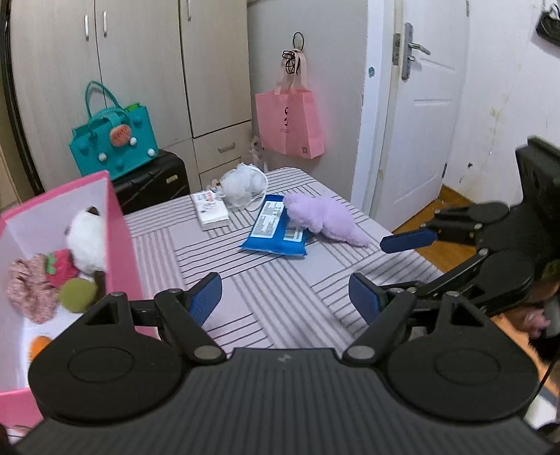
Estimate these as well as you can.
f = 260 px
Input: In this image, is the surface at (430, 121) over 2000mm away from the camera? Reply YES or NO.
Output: NO.
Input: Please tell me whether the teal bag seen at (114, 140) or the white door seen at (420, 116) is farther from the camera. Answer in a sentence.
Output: The white door is the more distant one.
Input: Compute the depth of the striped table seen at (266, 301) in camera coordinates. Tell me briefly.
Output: Somewhere near 273mm.
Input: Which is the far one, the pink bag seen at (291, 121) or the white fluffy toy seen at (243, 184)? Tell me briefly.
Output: The pink bag, I'd say.
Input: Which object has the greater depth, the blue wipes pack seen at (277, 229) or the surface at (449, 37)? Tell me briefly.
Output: Looks like the surface at (449, 37).
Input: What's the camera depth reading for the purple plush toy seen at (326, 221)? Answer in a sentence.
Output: The camera is 327mm from the purple plush toy seen at (326, 221).
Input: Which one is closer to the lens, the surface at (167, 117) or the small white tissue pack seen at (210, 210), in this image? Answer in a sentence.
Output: The small white tissue pack seen at (210, 210) is closer to the camera.
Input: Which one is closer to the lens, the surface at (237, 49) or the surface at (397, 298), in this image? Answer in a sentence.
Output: The surface at (397, 298) sits closer.
